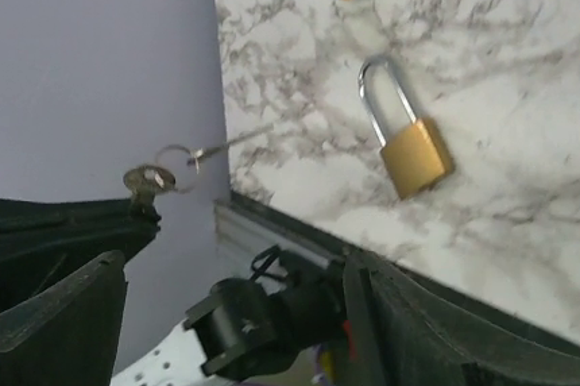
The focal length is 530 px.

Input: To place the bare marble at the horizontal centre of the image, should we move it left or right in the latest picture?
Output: Left.
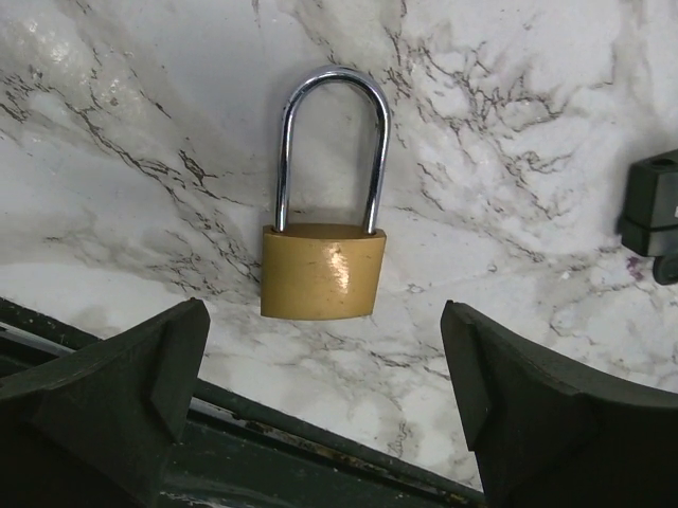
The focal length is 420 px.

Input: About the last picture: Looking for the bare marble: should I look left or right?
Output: Left.
